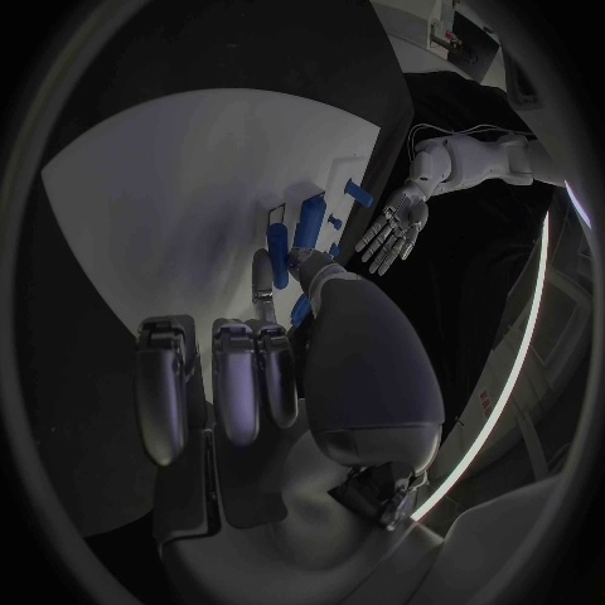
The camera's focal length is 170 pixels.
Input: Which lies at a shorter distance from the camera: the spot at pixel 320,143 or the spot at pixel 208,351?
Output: spot at pixel 320,143
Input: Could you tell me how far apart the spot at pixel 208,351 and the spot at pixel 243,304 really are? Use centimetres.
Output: 5.4
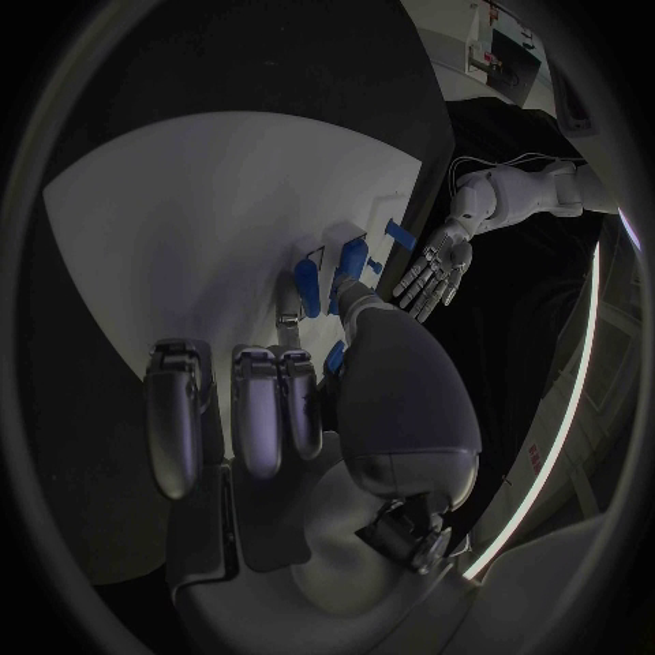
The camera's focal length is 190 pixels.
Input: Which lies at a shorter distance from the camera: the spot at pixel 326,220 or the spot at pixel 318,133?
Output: spot at pixel 318,133
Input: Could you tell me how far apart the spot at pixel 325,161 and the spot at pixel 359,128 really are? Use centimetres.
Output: 4.0
